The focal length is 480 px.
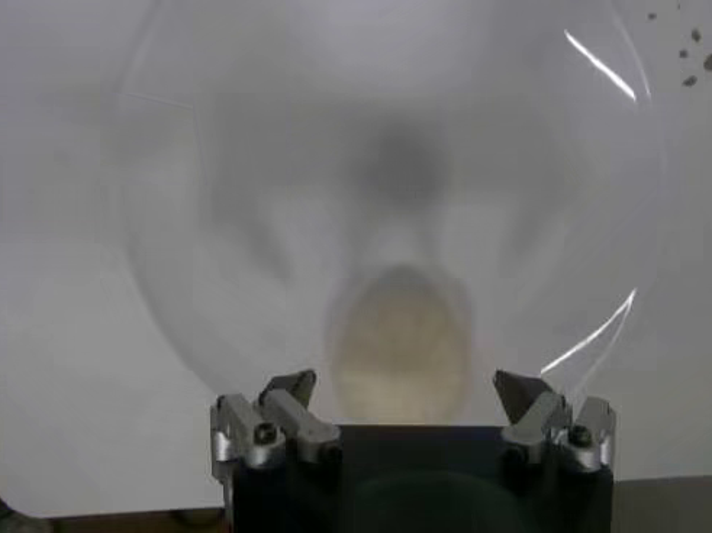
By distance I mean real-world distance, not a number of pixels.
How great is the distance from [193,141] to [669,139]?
30.4 centimetres

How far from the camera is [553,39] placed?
285mm

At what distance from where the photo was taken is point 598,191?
12.04 inches

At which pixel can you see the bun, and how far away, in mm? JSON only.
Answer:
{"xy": [398, 341], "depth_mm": 302}

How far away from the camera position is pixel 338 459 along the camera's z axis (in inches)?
5.87

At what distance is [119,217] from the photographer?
28.4 centimetres

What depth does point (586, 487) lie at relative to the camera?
0.451 ft

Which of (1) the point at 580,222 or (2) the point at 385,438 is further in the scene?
(1) the point at 580,222

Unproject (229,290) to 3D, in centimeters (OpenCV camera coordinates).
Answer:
(-7.4, 1.4, 28.9)

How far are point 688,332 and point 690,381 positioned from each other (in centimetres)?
3.8

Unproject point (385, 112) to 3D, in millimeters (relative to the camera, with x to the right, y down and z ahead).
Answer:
(18, -93, 289)

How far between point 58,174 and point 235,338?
0.445 ft

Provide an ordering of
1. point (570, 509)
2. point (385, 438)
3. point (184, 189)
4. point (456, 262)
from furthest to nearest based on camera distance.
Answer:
point (456, 262) > point (184, 189) > point (385, 438) > point (570, 509)

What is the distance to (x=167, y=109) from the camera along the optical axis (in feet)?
0.883

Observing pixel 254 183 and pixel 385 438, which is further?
pixel 254 183

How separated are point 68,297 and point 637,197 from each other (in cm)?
36.0

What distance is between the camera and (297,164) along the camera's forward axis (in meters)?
0.288

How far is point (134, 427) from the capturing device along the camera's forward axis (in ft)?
0.972
